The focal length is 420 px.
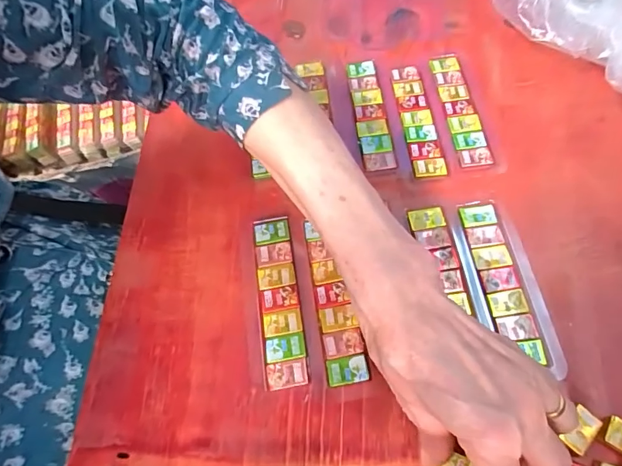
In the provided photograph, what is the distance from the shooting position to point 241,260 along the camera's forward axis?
312mm

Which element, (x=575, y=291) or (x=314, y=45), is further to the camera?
(x=314, y=45)

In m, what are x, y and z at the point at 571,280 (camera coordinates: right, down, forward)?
(0.186, 0.034, 0.286)

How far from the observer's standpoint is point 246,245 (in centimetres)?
31.7

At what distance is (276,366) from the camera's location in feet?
0.888

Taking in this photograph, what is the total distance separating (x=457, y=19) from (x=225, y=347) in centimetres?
37.5

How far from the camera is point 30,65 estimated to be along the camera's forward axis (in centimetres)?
21.9

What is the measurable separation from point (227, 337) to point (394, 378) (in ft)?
0.434

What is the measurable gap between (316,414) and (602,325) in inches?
7.92

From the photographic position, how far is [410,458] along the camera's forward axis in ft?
0.816

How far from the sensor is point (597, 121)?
33.8 centimetres

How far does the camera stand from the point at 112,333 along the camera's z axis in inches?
11.89

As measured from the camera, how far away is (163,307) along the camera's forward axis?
1.001 feet

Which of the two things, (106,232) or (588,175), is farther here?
(106,232)

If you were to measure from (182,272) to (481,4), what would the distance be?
1.268ft

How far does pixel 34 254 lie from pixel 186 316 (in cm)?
11.5

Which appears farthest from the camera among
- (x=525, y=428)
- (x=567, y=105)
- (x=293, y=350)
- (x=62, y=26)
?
(x=567, y=105)

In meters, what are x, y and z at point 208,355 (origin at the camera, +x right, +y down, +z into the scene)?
(-0.068, 0.082, 0.287)

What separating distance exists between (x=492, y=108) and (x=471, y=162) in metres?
0.070

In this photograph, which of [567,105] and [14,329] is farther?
[567,105]

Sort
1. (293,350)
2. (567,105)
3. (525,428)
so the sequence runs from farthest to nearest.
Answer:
(567,105), (293,350), (525,428)

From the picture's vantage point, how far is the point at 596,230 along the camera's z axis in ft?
0.983

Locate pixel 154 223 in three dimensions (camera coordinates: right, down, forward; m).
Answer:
(-0.122, -0.007, 0.336)
